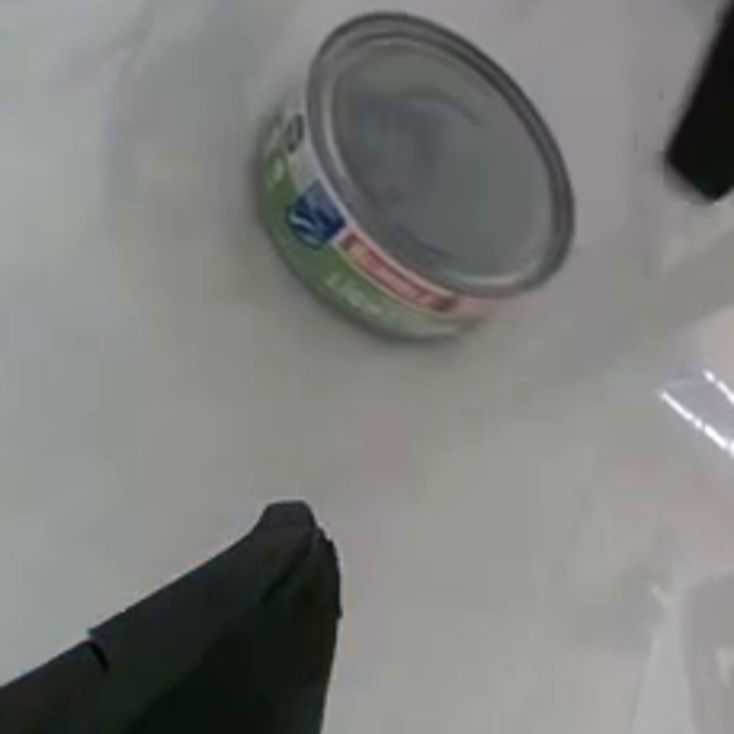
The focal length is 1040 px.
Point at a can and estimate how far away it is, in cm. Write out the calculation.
Pixel: (415, 197)
Edges: (309, 81), (520, 292)
Apparent size = √((520 − 309)² + (292 − 81)²) = 298 px
Physical size ≈ 7.5 cm
Depth = focal length × physical size ÷ apparent size = 1040 × 7.5 ÷ 298 = 26.2 cm
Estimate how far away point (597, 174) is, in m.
0.377
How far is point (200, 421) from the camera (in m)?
0.235
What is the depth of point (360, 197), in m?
0.252
